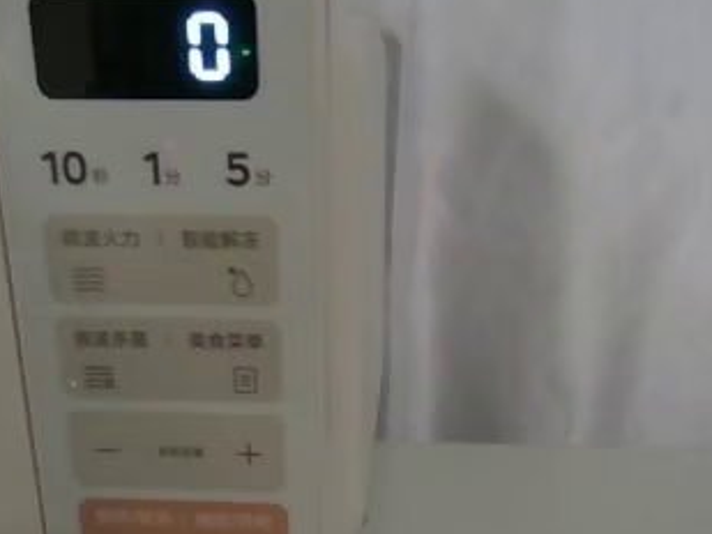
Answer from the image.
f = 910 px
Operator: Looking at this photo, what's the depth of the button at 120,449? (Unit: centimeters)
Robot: ~24.7 cm
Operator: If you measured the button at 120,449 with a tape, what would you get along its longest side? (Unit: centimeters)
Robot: ~5.8 cm
